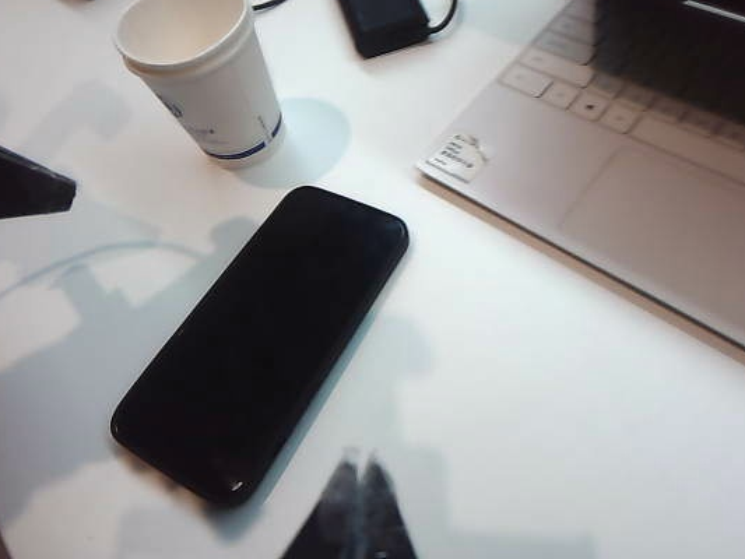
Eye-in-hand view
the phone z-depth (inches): 12.2
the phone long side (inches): 6.3
